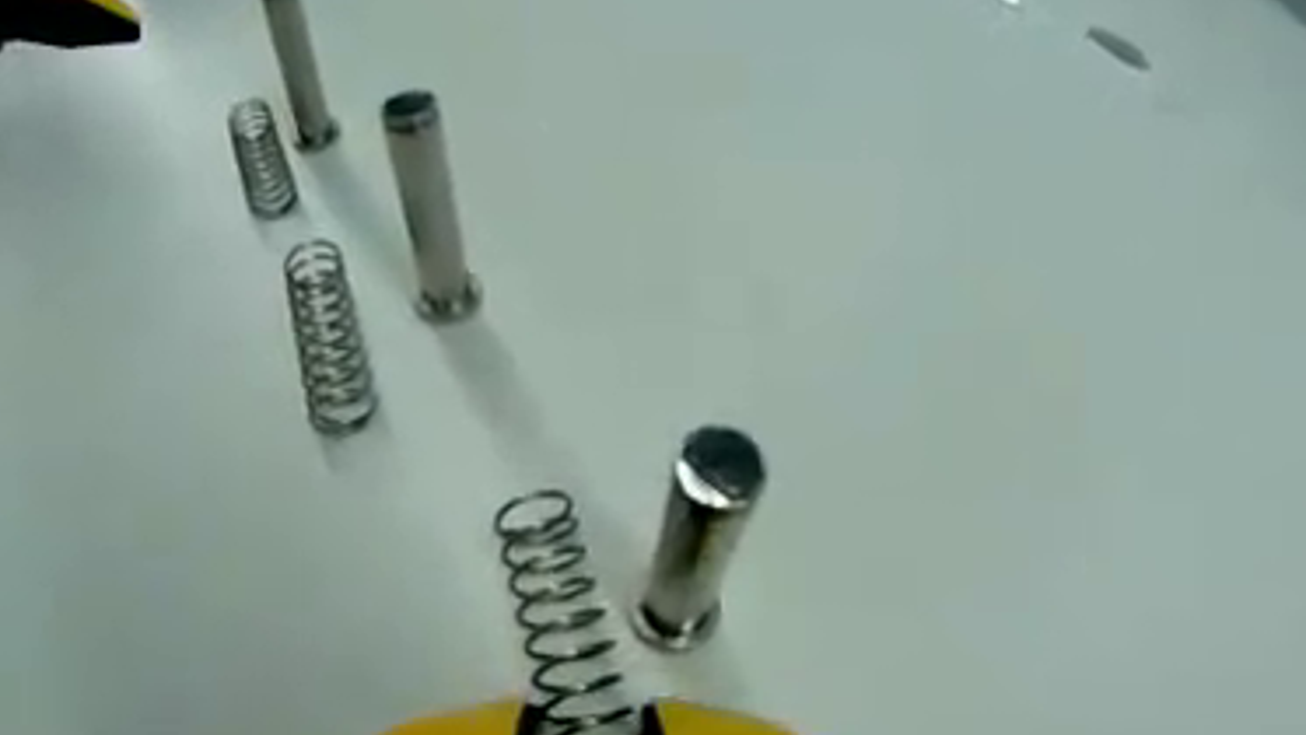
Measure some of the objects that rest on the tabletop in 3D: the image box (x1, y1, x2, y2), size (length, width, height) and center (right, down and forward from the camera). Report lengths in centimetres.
- silver metal pin: [634, 427, 767, 651], [1.3, 1.0, 5.8], [0.6, 3.0, 11.1] cm

